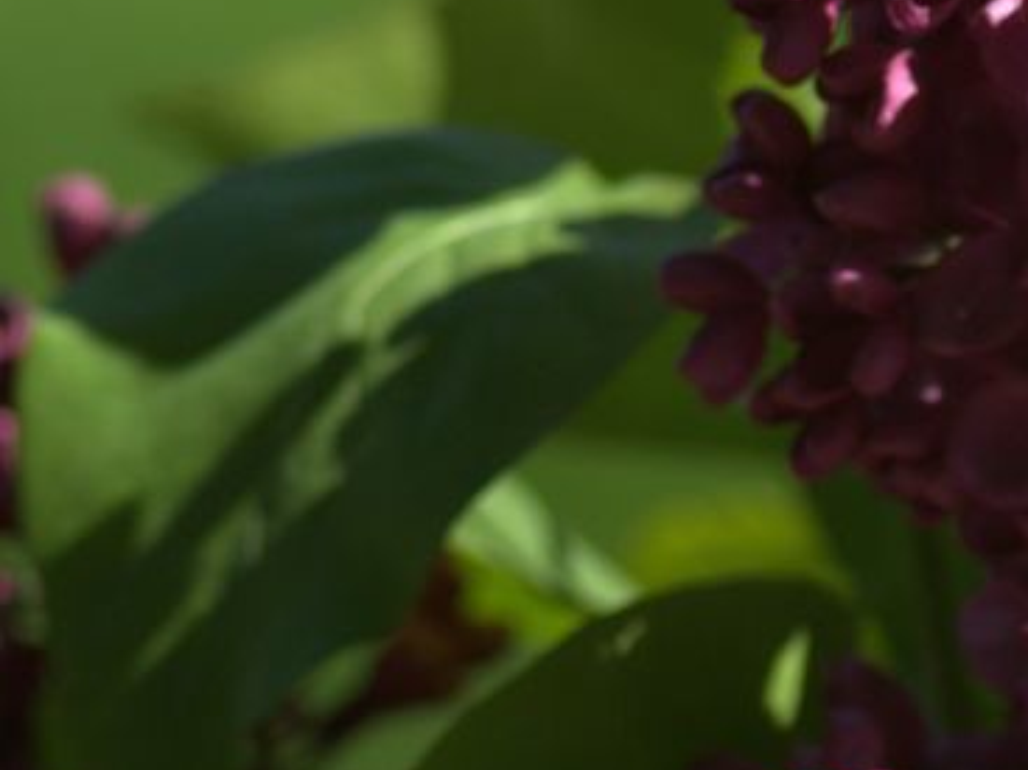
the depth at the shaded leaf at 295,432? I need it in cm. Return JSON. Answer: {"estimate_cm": 41.2}
